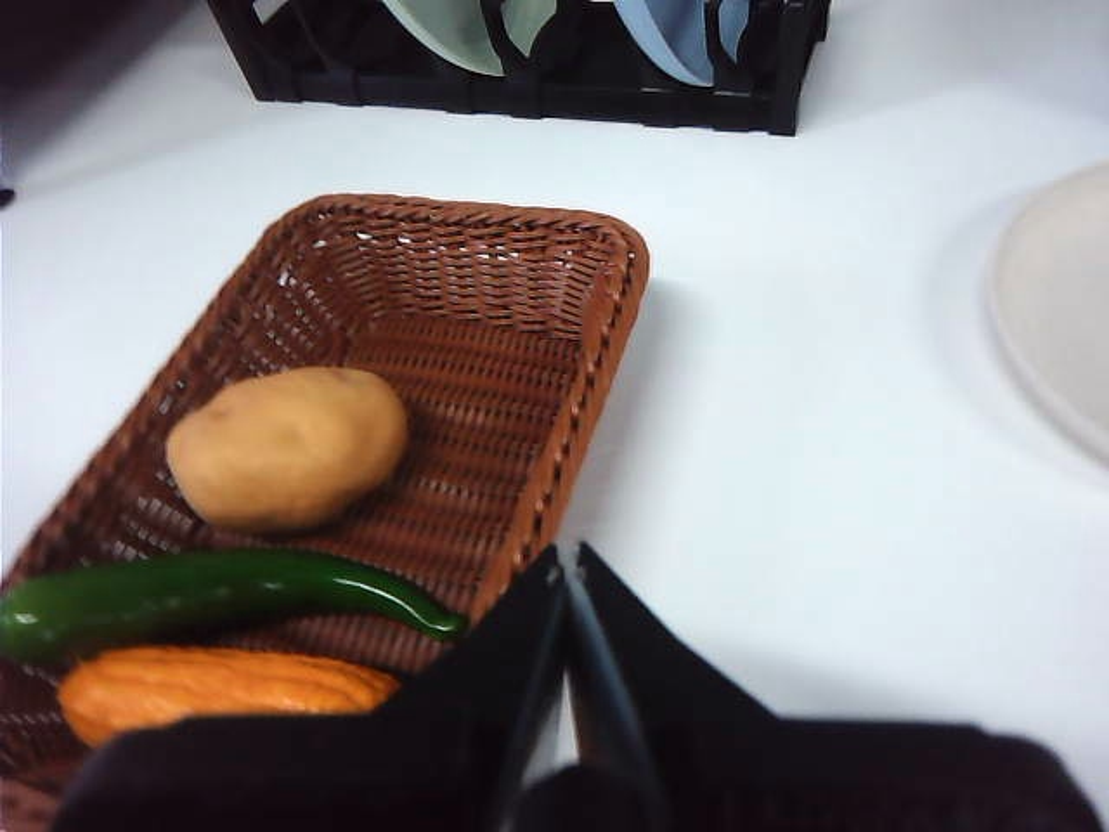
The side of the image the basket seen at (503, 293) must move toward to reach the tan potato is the left.
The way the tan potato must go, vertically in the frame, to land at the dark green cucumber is down.
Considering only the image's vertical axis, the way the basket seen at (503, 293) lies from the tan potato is up.
